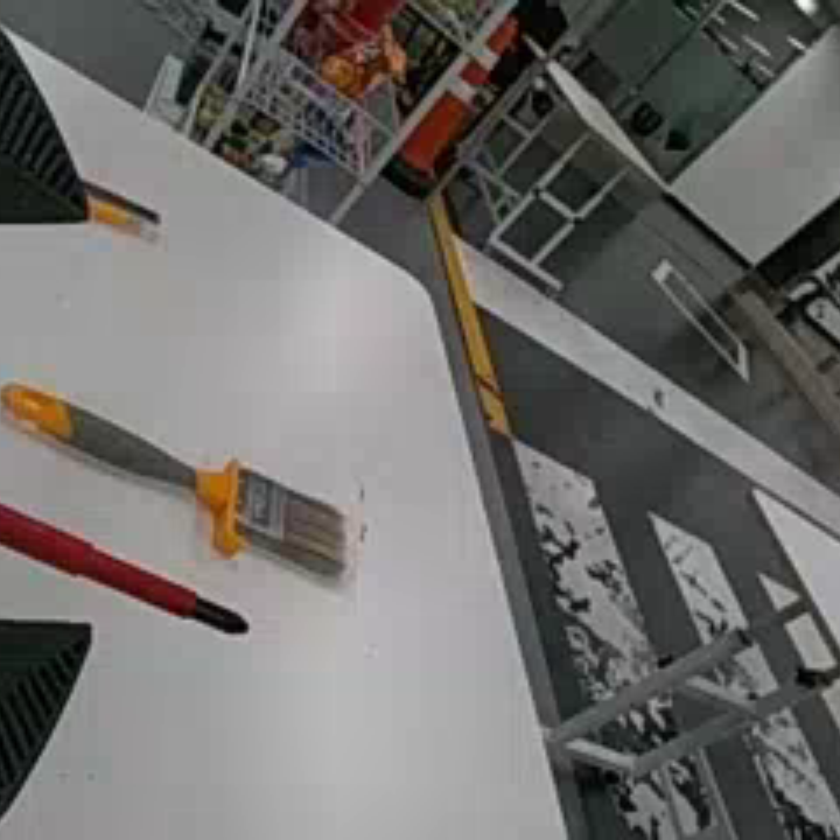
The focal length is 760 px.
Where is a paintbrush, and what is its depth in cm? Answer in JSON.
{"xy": [271, 516], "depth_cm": 47.3}
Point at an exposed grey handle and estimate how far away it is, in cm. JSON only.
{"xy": [99, 439], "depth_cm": 42.8}
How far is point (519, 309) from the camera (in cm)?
343.3
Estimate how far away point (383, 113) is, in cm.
151.9
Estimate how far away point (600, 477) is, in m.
2.797
